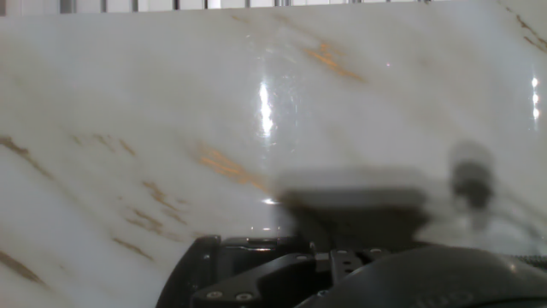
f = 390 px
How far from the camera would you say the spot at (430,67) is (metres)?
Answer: That's 0.248m.
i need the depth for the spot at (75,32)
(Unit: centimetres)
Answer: 24.7cm, roughly.
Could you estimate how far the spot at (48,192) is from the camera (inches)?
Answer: Approximately 9.7in.
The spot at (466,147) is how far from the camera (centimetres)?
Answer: I'd estimate 24.9cm.
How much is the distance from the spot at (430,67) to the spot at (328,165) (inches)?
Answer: Straight line: 3.6in.
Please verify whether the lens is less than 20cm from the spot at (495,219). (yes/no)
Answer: no
